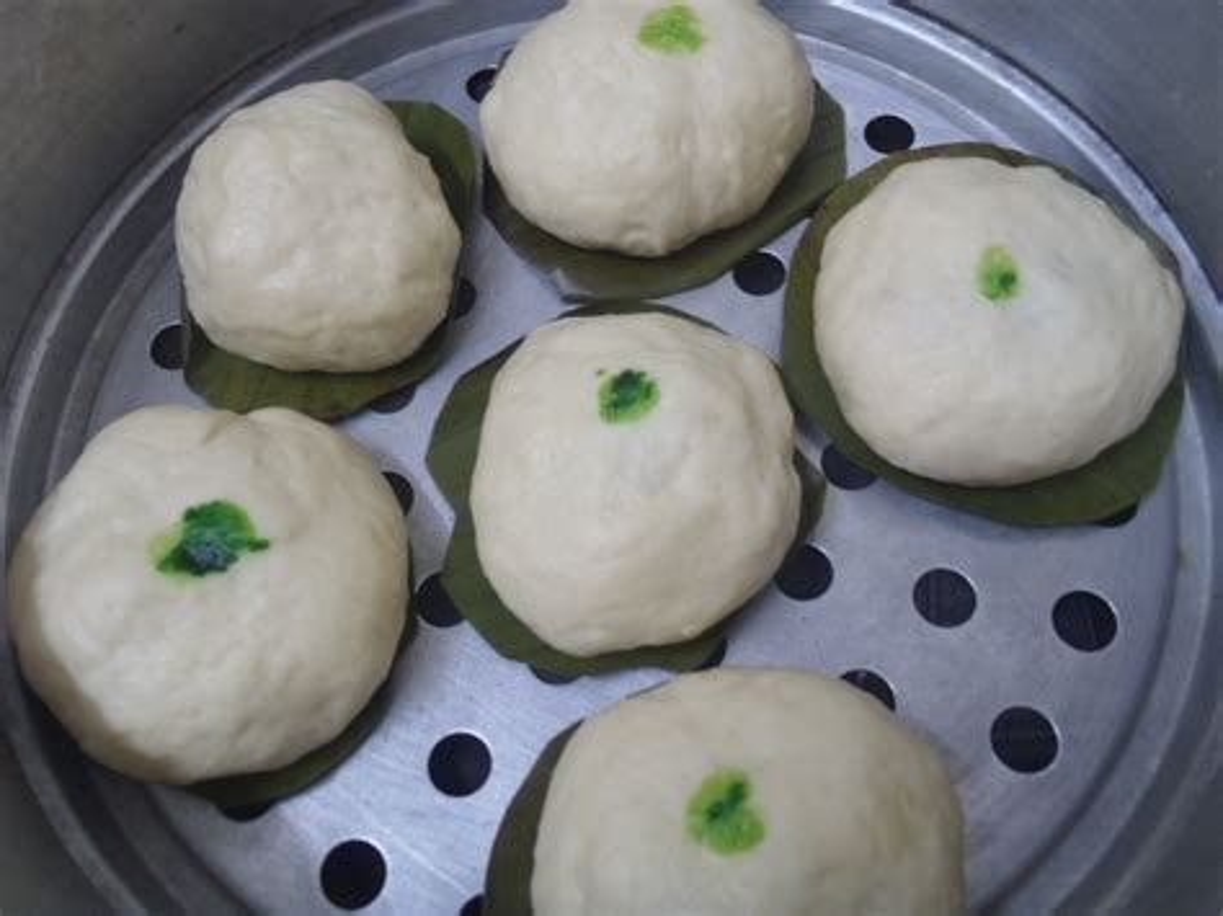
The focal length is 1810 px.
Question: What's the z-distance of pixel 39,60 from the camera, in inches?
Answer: 19.1 in.

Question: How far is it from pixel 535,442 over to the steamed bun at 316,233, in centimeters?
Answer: 8.0 cm.

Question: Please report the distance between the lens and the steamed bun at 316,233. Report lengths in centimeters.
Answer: 46.5 cm.

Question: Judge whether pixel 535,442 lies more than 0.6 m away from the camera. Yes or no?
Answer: No.

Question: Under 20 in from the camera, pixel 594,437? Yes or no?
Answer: Yes.

